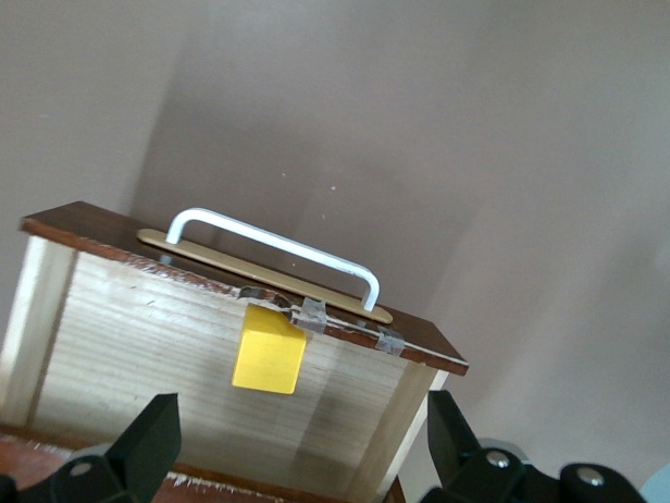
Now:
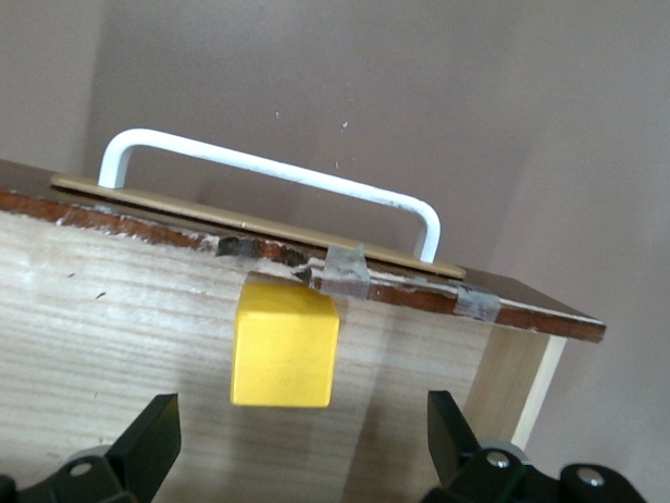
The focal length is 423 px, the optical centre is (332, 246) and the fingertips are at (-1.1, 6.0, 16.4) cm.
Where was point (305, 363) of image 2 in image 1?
[281, 365]
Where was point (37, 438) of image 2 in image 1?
[94, 390]
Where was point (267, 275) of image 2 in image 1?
[264, 308]
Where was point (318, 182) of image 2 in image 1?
[303, 253]
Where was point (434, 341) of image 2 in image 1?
[371, 358]
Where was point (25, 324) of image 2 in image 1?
[98, 316]
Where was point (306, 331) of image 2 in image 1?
[285, 346]
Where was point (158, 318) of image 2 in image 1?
[186, 321]
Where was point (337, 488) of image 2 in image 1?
[292, 449]
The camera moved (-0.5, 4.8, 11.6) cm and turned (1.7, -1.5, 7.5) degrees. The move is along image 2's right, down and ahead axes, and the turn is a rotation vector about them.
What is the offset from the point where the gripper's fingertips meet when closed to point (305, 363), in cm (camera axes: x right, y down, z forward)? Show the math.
Same point in image 1: (281, 365)
Lens distortion: small, but the point shifts too little to triangulate reliably
Depth ≈ 20.2 cm
Right of the camera = (x - centre x) * depth / focal length = (305 - 332) * 20.2 / 423 = -1.3 cm
Down from the camera = (y - centre y) * depth / focal length = (363 - 246) * 20.2 / 423 = 5.6 cm
From the fingertips = (right, down, depth) - fingertips = (-1.3, 5.6, 20.2) - (-1.1, 6.0, 16.4) = (-0.2, -0.4, 3.8) cm
If I closed now, would that point be between the fingertips? no
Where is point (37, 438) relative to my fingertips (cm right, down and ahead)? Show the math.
Same point in image 1: (94, 390)
Lens distortion: small
Corrected for the turn = (94, 390) rotated by (-1.7, 1.5, -7.5) degrees = (127, 431)
Disparity in x = 127 - 37 = 90 px
Pixels from centre = 127 - 332 = -205 px
Depth = (focal length * move right - pixels from centre * move ahead) / disparity = (423 * (-0.5) - (-205) * 11.6) / 90 = (-211.5 - (-2378)) / 90 = 2166.5 / 90 = 24.1 cm
Right of the camera ≈ -17.0 cm
Down from the camera ≈ 11.1 cm
From the fingertips = (right, down, depth) - fingertips = (-17.0, 11.1, 24.1) - (-1.1, 6.0, 16.4) = (-15.9, 5.1, 7.7) cm
If I closed now, would that point be between the fingertips? no
